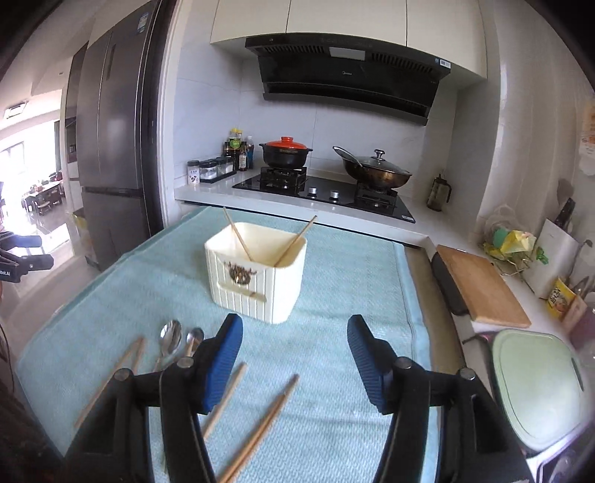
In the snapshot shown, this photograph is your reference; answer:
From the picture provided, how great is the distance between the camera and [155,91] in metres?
0.594

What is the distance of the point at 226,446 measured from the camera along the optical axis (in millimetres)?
206

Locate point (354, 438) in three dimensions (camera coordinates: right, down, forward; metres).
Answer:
(0.081, 0.245, 0.228)

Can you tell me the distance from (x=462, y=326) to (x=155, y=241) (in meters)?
0.827

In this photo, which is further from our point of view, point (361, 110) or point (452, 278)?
point (361, 110)

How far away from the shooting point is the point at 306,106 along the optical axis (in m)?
1.076

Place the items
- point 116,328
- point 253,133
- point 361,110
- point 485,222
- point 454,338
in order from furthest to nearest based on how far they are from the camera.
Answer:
1. point 253,133
2. point 361,110
3. point 485,222
4. point 454,338
5. point 116,328

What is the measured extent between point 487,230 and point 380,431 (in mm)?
802

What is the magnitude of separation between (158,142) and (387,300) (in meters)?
0.962

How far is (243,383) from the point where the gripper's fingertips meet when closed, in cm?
23.5

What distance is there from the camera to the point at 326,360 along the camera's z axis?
34.6 cm

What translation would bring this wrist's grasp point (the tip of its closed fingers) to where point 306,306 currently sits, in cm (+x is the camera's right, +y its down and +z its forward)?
(2.4, 6.3, 32.4)

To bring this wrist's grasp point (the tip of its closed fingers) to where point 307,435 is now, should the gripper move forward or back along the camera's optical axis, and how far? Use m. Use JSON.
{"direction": "forward", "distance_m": 0.105}

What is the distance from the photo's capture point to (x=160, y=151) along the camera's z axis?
730 millimetres

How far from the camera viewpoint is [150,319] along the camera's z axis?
1.203 ft

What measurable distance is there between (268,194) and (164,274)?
0.510 m

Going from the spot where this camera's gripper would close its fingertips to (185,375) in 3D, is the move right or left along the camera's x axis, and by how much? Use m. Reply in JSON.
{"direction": "left", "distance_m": 0.040}

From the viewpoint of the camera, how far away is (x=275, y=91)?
0.992 meters

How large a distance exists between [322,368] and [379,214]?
64.2 centimetres

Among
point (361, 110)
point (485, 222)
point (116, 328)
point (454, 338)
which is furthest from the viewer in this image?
point (361, 110)

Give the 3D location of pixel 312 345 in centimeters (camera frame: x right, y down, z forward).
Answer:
(3.1, 15.1, 37.1)

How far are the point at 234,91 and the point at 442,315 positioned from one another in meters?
1.437

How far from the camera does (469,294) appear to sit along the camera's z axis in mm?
391

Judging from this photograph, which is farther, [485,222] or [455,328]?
[485,222]

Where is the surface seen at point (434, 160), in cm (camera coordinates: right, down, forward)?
(78.5, -54.1, 102.2)

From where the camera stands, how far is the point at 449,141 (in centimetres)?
94.0

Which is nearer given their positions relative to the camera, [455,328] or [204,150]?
[455,328]
